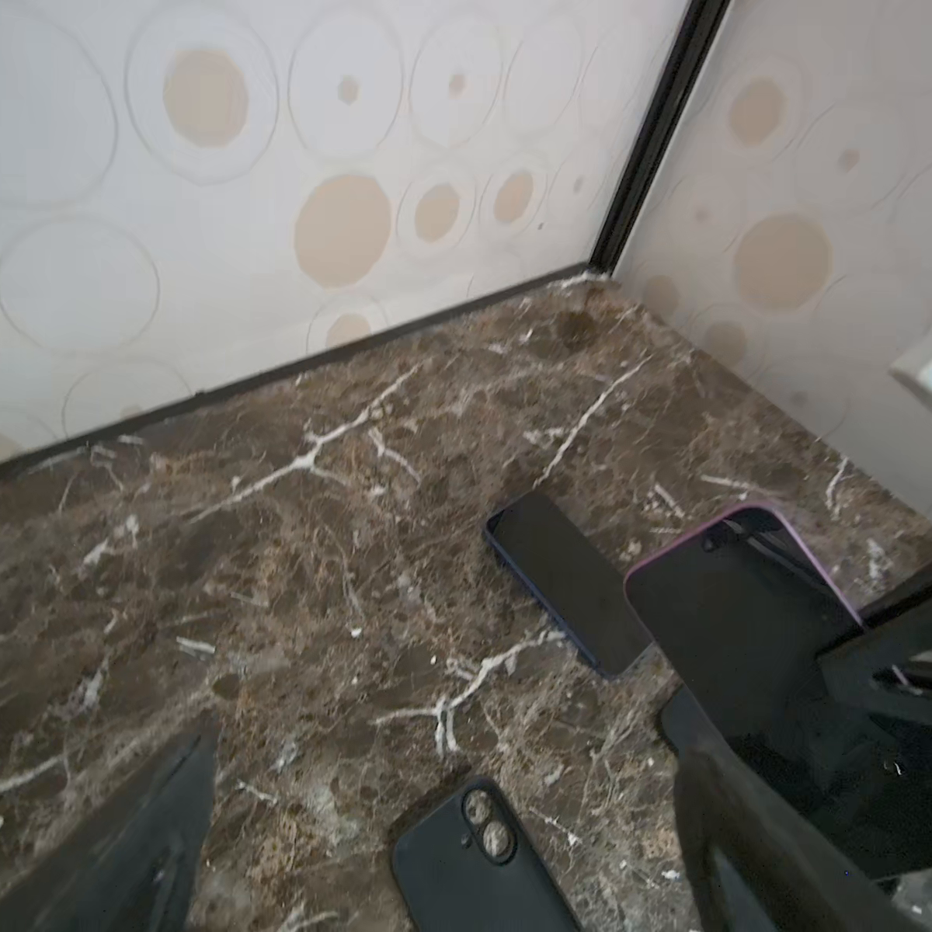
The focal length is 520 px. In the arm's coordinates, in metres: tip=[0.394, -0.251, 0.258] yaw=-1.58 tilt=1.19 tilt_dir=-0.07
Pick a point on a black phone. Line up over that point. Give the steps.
Black phone: pixel (472, 875)
Where the gripper would land: (368, 894)
Offset right in the image ≈ 0.057 m
Offset up in the image ≈ 0.008 m
Image right, in the arm's axes = (cos(yaw), sin(yaw)) = (cos(-1.58), sin(-1.58)) = (-0.009, -1.000)
Image up, in the arm's axes = (-sin(yaw), cos(yaw)) = (1.000, -0.009)
Move = offset right × image right + offset up × image up = 0.057 × (-0.009, -1.000) + 0.008 × (1.000, -0.009) = (0.007, -0.057) m
Target = tip + move = (0.394, -0.251) + (0.007, -0.057) = (0.401, -0.308) m
Distance to move = √(0.007² + (-0.057)²) = 0.057 m
Lined up before moving (within 0.02 m)? 0.057 ≥ 0.02, so no
